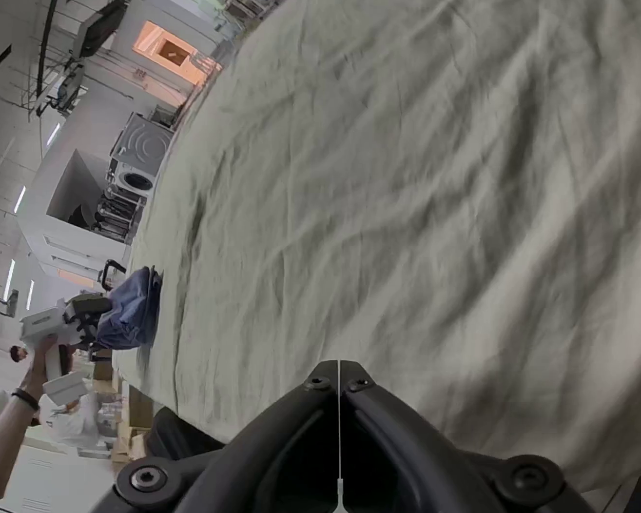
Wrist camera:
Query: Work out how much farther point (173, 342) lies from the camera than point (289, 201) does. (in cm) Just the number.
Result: 11.8
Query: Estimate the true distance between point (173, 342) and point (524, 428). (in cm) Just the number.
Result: 40.7
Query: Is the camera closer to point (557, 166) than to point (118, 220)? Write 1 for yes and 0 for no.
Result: 1
